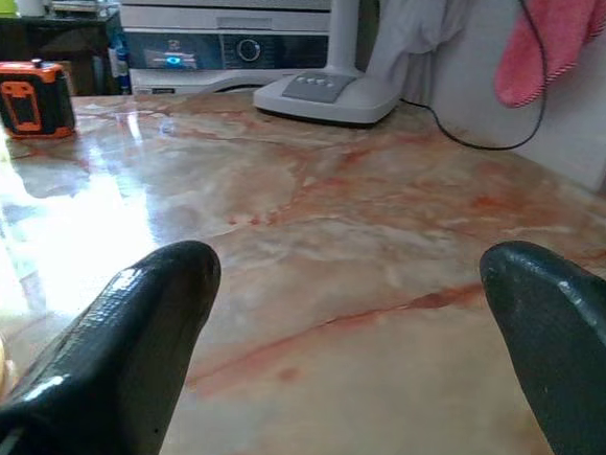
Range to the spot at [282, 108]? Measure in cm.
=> 69.8 cm
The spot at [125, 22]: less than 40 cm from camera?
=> no
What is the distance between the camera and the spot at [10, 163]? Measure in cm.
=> 51.3 cm
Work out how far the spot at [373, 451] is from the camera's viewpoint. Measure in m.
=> 0.213 m
